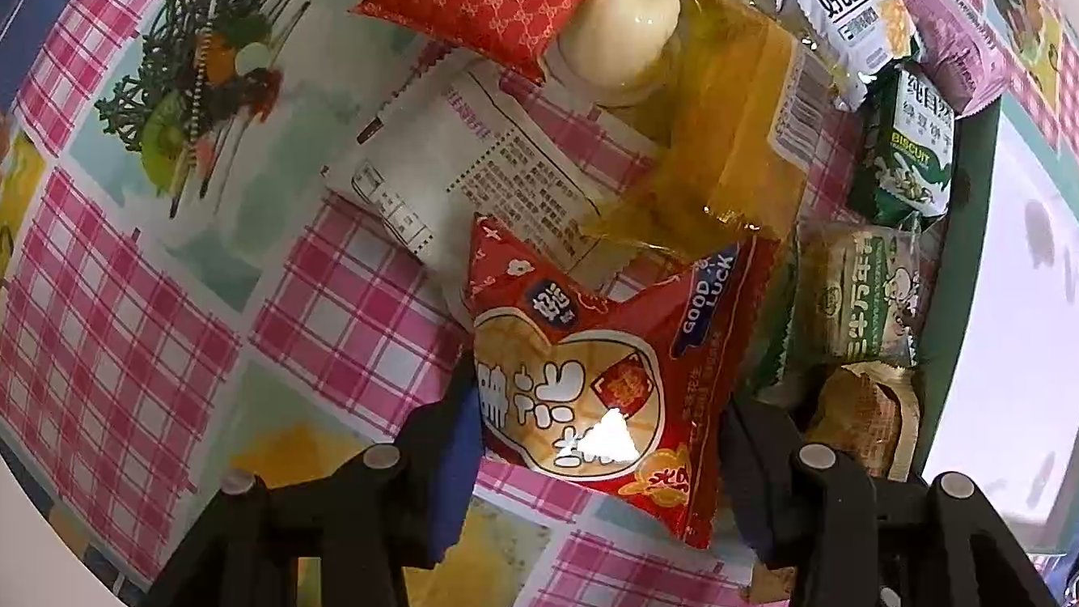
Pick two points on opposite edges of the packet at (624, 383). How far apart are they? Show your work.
Actual size ≈ 5.3 cm
Edges: (477, 371), (729, 393)
Size in the image = √((729 - 477)² + (393 - 371)²) = 253 px
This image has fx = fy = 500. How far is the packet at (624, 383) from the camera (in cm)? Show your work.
Distance from the camera = focal length · actual size / size in the image = 500 · 5.3 / 253 = 10.5 cm
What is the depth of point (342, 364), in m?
0.136
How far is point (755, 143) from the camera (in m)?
0.130
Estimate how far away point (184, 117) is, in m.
0.129
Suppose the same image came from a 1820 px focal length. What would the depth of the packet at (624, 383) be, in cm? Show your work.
Distance from the camera = focal length · actual size / size in the image = 1820 · 5.3 / 253 = 38.1 cm
